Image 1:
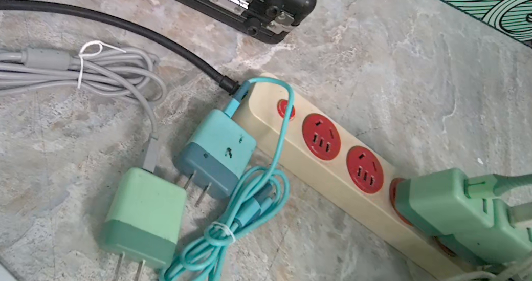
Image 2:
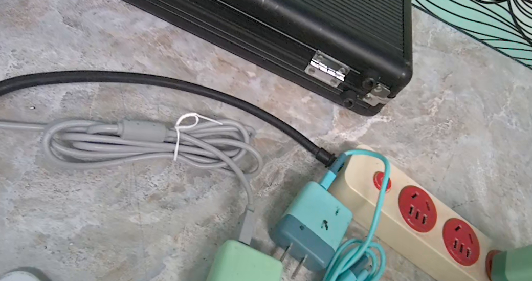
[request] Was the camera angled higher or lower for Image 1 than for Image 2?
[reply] lower
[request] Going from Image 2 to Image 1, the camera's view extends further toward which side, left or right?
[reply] right
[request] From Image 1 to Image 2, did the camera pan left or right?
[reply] left
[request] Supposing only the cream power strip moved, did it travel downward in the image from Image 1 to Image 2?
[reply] yes
